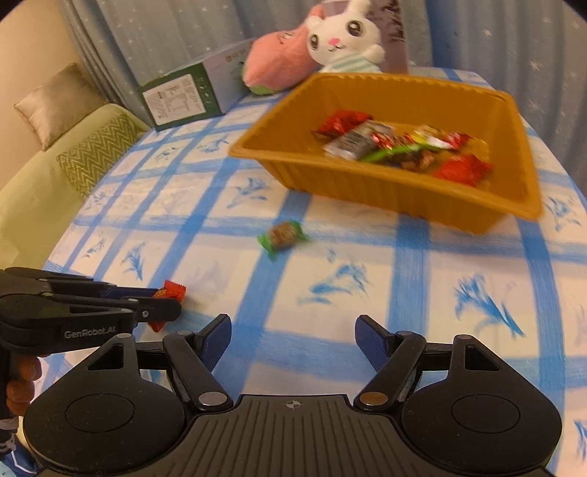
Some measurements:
(1) please estimate depth for the spot at (253, 184)
Solution: Approximately 315 millimetres.
(2) The spot at (171, 355) is how far from the camera?
Solution: I'd estimate 76 millimetres.
(3) Distance from camera to the spot at (217, 25) minus distance to the spot at (298, 93): what is it?
Solution: Estimated 322 millimetres.
